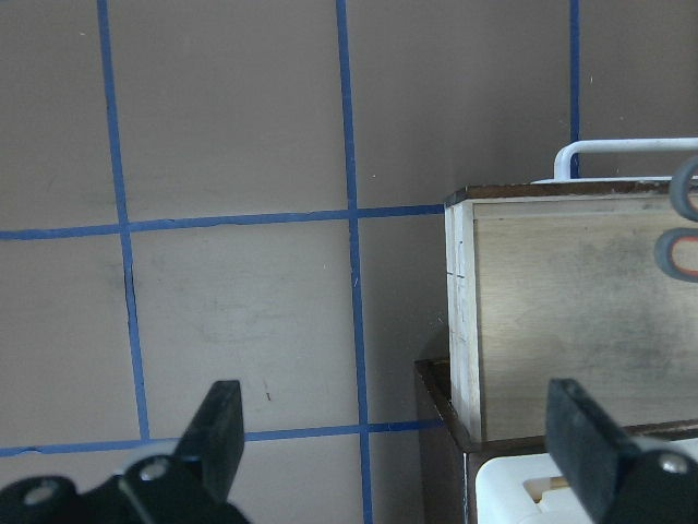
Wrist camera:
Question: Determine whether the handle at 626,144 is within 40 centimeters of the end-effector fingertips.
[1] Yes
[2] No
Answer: 1

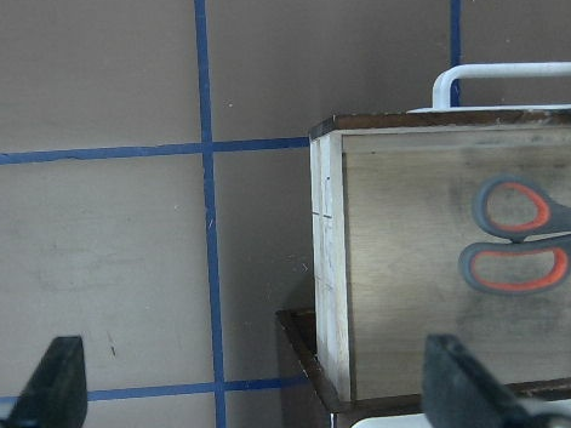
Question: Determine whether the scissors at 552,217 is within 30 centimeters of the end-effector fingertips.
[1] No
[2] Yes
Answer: 1

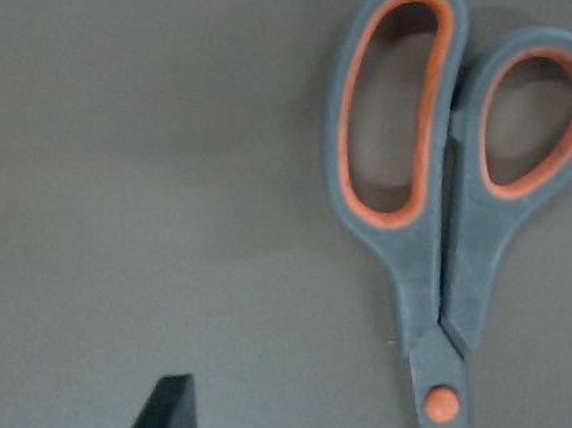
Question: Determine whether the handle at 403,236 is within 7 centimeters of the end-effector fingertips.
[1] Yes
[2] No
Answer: 1

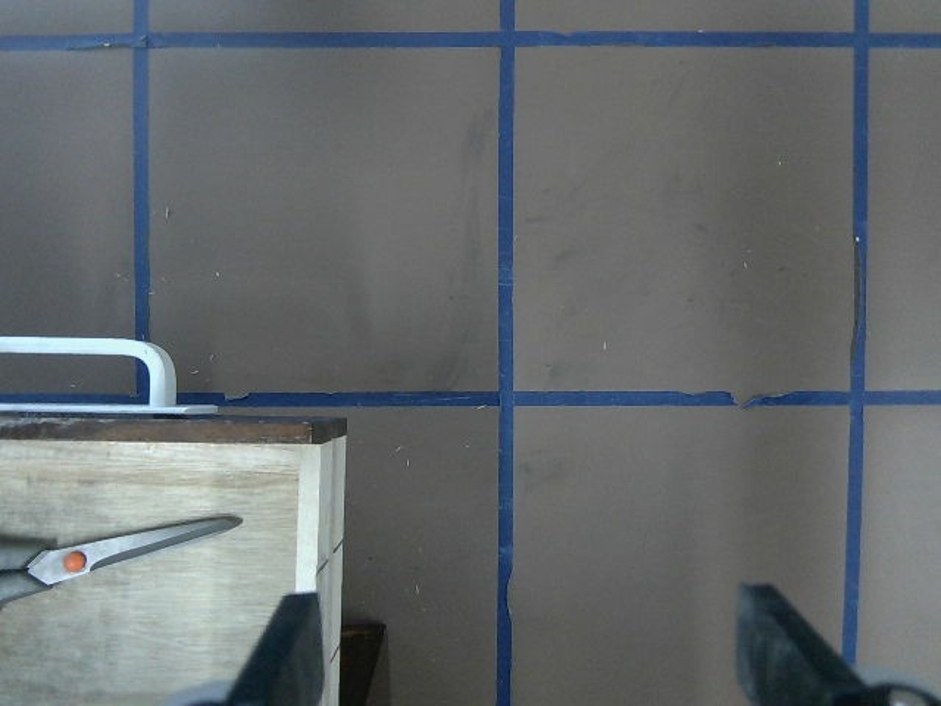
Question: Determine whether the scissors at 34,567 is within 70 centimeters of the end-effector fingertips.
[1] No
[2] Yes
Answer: 2

